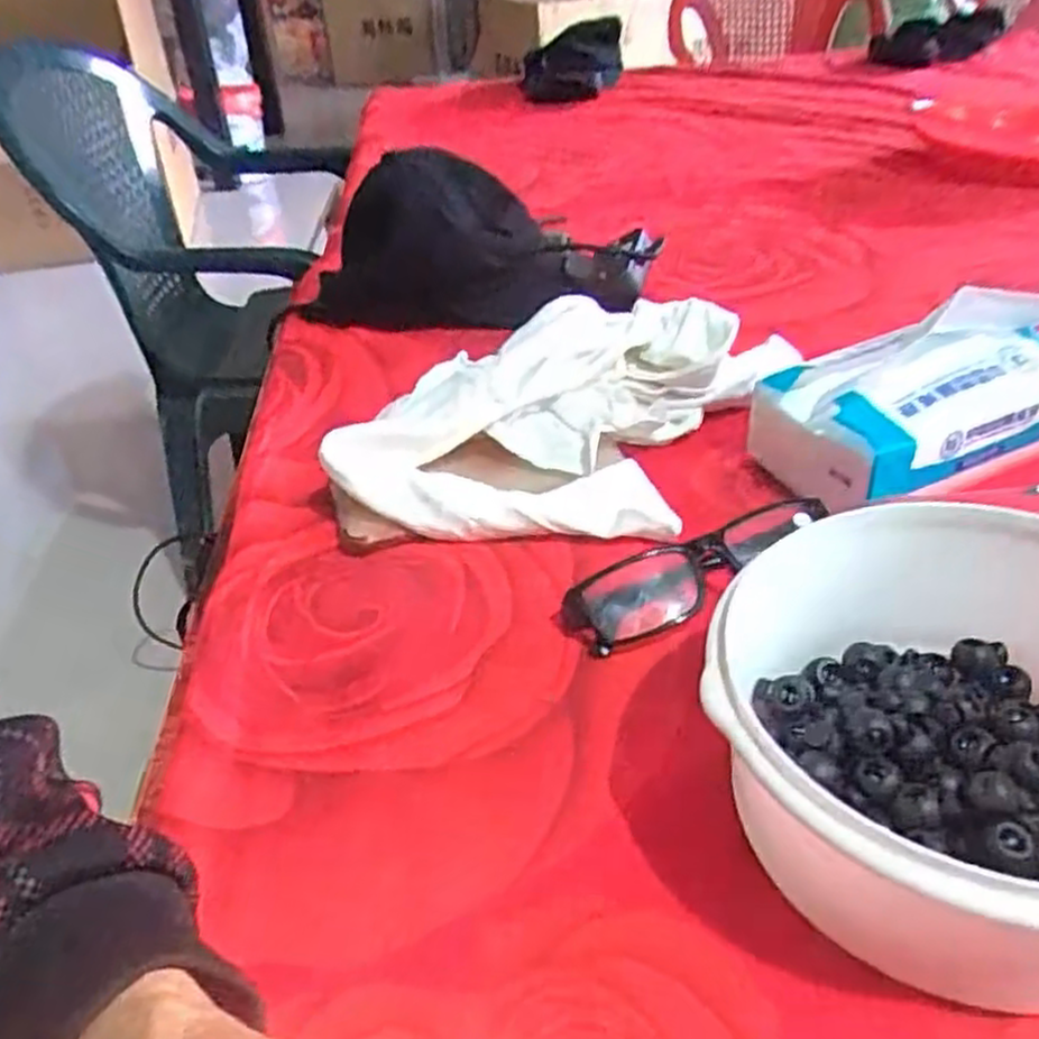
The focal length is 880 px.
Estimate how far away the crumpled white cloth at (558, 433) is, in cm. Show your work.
Edge pixels: (319, 457), (799, 357)
Actual size ≈ 28.5 cm
Size in the image = √((799 - 319)² + (457 - 357)²) = 490 px
Distance from the camera = focal length × actual size / size in the image = 880 × 28.5 / 490 = 51.2 cm
